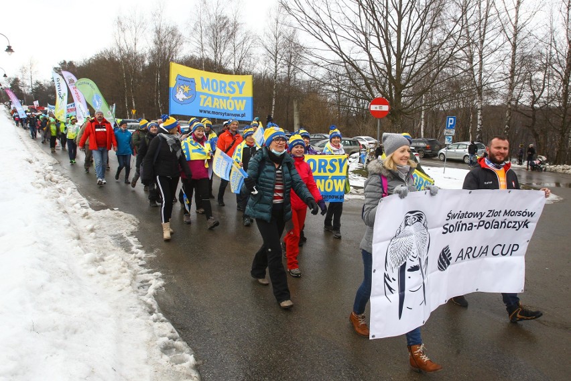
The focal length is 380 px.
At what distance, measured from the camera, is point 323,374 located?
3016 millimetres

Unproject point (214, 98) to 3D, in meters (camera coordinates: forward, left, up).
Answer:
(9.88, 1.82, 2.35)

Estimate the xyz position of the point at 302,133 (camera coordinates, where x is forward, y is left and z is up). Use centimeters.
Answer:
(766, -34, 114)

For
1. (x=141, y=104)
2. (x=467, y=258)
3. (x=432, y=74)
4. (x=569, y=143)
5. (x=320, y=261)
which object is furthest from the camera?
(x=141, y=104)

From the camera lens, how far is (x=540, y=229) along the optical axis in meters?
8.13

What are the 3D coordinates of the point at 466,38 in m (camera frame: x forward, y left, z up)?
(12.05, -5.69, 4.77)

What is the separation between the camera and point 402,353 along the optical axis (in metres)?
3.34

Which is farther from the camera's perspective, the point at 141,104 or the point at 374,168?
the point at 141,104

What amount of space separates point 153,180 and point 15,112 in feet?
159

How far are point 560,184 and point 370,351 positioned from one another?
17236 mm

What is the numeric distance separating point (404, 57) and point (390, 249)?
37.5 feet

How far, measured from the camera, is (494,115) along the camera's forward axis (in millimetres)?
51469

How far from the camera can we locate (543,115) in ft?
98.1

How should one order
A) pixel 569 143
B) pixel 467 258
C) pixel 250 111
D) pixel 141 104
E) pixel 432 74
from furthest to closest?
1. pixel 141 104
2. pixel 569 143
3. pixel 432 74
4. pixel 250 111
5. pixel 467 258

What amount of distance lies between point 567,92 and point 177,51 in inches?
1529

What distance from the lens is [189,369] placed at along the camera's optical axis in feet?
9.72

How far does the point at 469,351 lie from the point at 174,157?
5.20m

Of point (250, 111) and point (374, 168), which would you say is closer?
point (374, 168)

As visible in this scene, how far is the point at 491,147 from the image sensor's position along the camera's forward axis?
406 centimetres

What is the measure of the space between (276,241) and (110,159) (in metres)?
15.6

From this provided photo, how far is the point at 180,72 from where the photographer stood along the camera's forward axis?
925 cm

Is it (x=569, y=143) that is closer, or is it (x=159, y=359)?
(x=159, y=359)

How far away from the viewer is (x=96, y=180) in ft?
38.3
